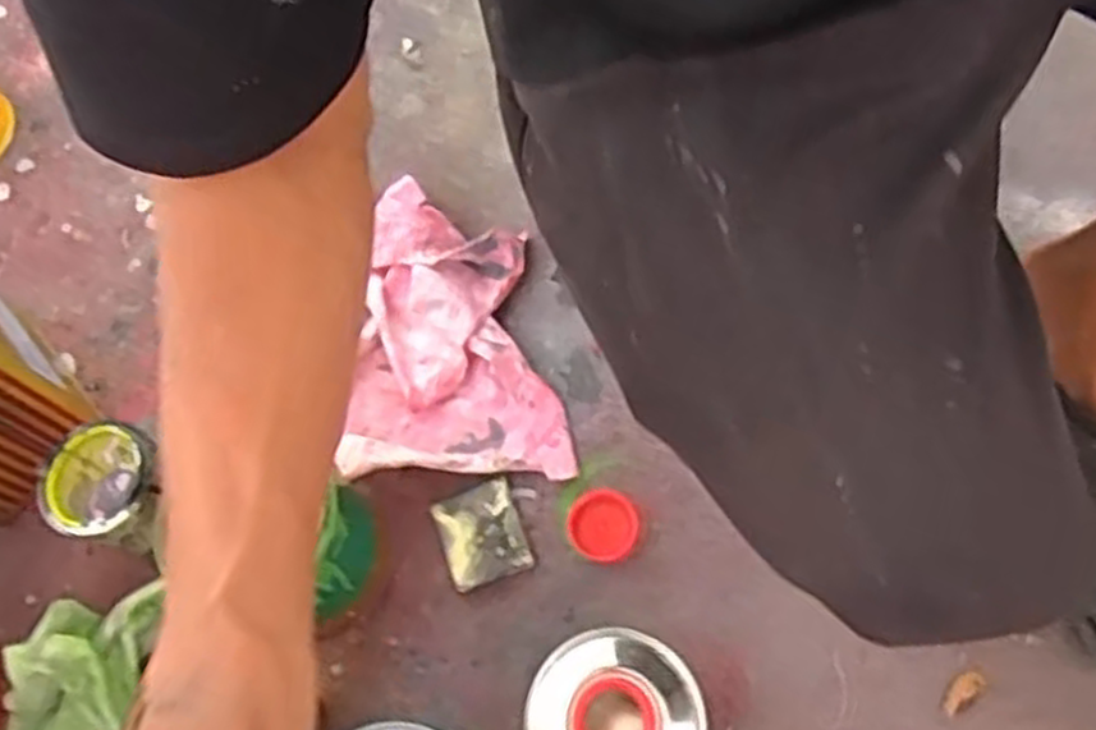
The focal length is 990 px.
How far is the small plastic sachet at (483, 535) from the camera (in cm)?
68.3
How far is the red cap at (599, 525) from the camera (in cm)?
66.3
